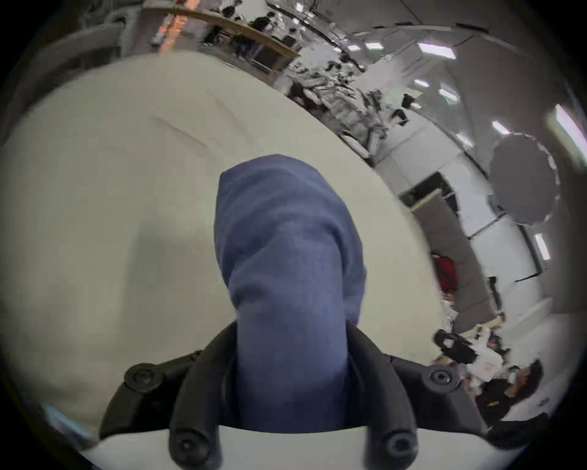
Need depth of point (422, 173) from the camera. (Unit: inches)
91.1 in from the camera.

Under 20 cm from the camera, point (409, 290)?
No.

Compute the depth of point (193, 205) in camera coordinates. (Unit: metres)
Around 0.165 m.

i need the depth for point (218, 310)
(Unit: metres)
About 0.136 m.

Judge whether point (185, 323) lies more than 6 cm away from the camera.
Yes.

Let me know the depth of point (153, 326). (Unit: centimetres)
It's about 9.7 cm away.

